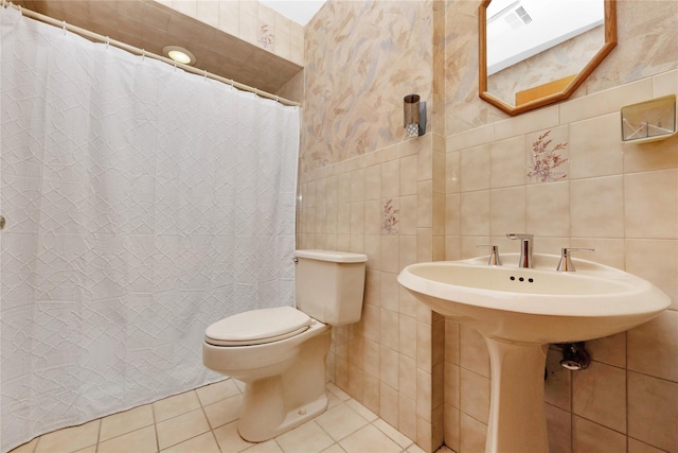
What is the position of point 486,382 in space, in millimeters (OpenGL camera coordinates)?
(514, -541, -963)

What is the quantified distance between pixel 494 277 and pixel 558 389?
38 centimetres

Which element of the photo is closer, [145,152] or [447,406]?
[447,406]

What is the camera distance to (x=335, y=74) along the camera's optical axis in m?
1.56

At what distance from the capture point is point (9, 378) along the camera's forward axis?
1035 mm

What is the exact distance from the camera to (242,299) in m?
1.58

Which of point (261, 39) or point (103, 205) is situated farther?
point (261, 39)

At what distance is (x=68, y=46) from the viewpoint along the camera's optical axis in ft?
3.71

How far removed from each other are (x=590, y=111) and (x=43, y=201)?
1.91m

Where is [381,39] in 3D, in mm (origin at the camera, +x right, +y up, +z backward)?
(198, 860, -1278)

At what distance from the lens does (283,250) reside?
5.51 ft

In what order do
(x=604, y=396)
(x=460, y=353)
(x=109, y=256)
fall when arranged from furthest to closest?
1. (x=109, y=256)
2. (x=460, y=353)
3. (x=604, y=396)

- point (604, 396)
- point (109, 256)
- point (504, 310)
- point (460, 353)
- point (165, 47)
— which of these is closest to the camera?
point (504, 310)

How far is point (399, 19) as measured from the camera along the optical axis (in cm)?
119

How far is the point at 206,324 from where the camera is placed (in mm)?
1475

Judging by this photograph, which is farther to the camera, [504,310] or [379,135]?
[379,135]

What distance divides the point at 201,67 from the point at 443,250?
1.92 m

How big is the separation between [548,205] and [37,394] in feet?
6.50

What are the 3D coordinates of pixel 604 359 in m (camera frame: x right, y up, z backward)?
(0.72, -0.36, -0.75)

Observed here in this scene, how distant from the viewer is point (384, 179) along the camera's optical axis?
124 cm

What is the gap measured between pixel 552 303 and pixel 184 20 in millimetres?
1953

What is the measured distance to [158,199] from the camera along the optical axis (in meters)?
1.33

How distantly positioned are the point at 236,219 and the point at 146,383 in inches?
34.8
